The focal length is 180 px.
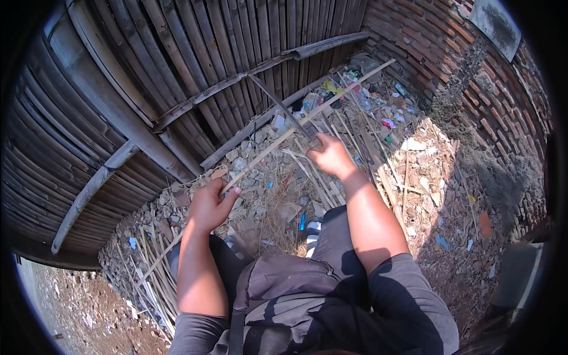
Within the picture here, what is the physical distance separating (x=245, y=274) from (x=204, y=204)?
0.166 meters

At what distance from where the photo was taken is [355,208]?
0.356 m

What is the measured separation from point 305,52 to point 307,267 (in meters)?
0.834

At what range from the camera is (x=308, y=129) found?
92.9 cm

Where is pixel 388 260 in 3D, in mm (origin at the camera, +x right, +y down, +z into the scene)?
(208, 166, 279)

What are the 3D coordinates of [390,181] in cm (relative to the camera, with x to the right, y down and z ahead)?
(55.0, 3.2, 80.3)

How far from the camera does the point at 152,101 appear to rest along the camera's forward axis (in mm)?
456

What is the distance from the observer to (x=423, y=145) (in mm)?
879

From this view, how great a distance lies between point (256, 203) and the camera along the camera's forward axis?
2.609 ft

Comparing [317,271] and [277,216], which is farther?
[277,216]

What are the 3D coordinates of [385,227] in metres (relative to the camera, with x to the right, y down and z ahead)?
(0.206, 0.104, 0.309)

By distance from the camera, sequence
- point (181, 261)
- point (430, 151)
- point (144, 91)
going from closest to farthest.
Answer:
point (181, 261)
point (144, 91)
point (430, 151)

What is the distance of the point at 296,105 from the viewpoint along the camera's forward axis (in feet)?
3.268

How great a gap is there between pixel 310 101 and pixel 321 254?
0.855 meters

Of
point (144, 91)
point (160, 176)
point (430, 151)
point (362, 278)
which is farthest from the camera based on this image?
point (430, 151)

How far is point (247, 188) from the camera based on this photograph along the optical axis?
81.8 centimetres

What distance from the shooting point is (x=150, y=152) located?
1.691ft

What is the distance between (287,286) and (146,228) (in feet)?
2.526

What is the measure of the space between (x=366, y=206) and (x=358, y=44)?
127.4cm

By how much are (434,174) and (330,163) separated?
927 mm

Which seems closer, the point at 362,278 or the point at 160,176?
the point at 362,278

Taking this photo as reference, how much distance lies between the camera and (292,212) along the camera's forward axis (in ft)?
2.624
